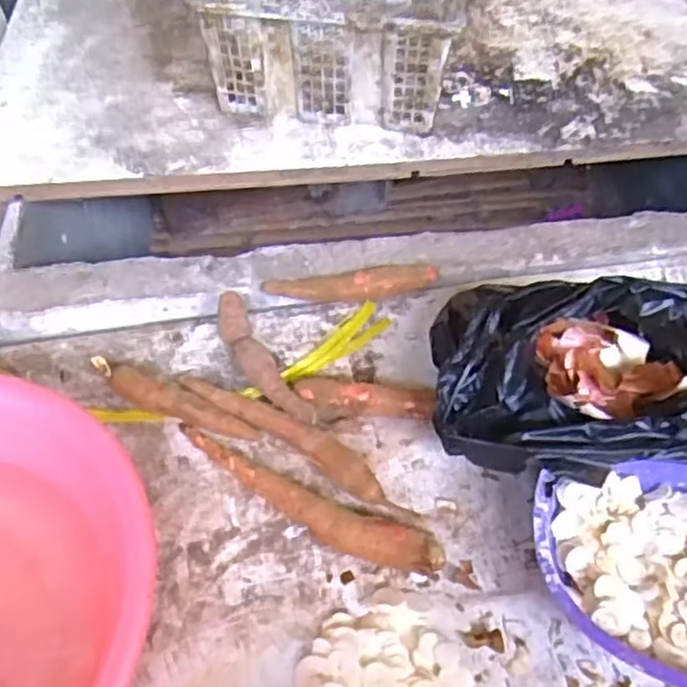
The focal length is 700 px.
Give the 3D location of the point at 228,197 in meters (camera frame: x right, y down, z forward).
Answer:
(-0.275, -0.350, 1.684)

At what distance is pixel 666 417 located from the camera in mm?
577

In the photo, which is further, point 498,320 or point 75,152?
point 75,152

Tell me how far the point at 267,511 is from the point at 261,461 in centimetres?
5.7

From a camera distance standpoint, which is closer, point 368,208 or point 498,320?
point 498,320

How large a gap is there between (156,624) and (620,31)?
3.774ft

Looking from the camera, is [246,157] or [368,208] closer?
[246,157]

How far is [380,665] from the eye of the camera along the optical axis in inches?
20.61

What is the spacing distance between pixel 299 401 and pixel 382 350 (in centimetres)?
13.0

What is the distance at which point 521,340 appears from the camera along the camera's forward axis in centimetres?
59.1

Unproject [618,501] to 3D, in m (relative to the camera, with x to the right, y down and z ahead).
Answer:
(0.233, 0.135, 0.597)

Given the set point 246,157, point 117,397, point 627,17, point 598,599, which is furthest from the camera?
point 627,17

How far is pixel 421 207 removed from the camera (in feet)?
5.961

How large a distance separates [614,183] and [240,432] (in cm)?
143.1

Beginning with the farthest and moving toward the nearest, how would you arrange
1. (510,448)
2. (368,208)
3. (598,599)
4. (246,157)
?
1. (368,208)
2. (246,157)
3. (510,448)
4. (598,599)

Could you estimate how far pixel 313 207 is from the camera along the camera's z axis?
1750 mm

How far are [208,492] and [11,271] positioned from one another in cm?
39.9

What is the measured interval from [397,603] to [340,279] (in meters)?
0.364

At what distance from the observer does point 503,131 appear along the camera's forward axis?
3.211ft

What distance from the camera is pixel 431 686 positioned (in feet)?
1.686

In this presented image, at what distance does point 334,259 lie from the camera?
0.843m

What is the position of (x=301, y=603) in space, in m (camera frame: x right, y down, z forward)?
(-0.035, 0.214, 0.580)

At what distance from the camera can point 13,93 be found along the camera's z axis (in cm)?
102.2
